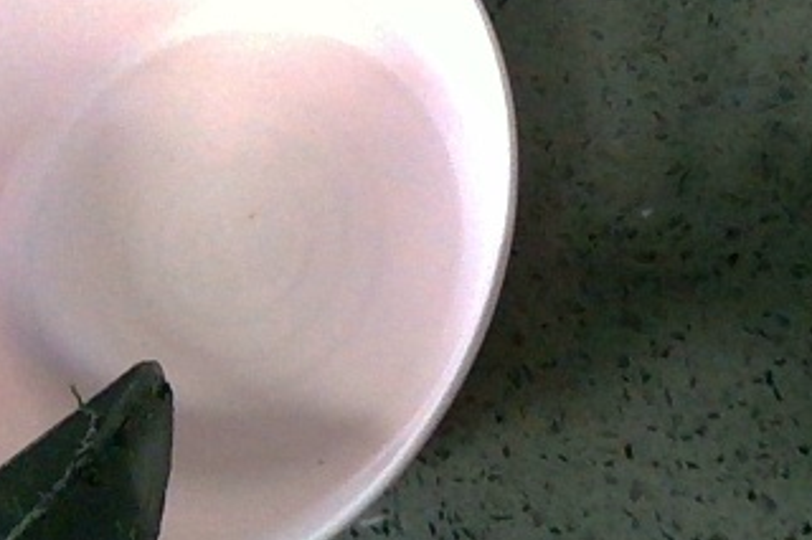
### Distance the end effector must still advance to draw even with the bowl at (x=128, y=193) in inches?
3.3

### In the left-right direction, how far is the bowl at (x=128, y=193) from the fingers in inches? Count left as positive.
3.1

